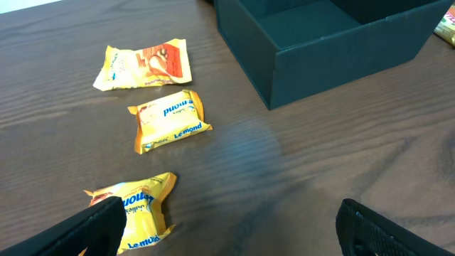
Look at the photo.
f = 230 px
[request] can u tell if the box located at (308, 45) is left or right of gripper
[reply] right
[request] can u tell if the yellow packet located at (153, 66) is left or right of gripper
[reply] left
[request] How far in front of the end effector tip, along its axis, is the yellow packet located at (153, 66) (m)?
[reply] 0.214
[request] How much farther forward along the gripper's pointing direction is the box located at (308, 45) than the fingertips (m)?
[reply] 0.144
